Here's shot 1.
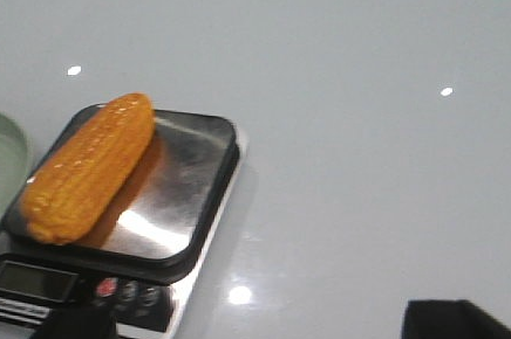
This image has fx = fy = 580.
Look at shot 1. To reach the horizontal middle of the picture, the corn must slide right.
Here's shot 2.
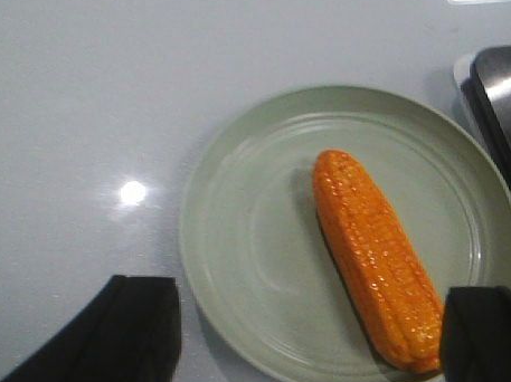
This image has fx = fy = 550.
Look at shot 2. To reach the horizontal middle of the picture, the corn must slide left.
